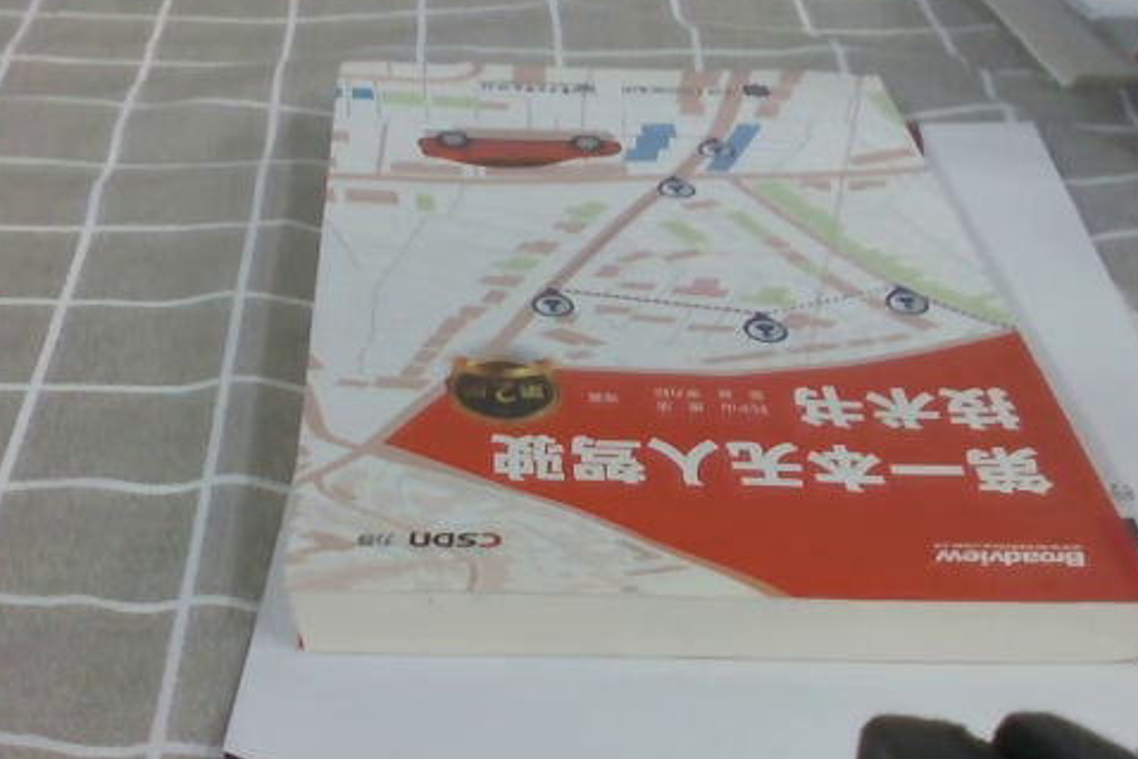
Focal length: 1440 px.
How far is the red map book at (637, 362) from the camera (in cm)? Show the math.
Physical span ≈ 16.8 cm
Endpoints: (313, 357), (1039, 369)
Span in pixels = √((1039 − 313)² + (369 − 357)²) = 726 px
Depth = focal length × physical span / span in pixels = 1440 × 16.8 / 726 = 33.3 cm
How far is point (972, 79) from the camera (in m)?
0.484
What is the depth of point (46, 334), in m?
0.391
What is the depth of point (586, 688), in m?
0.286
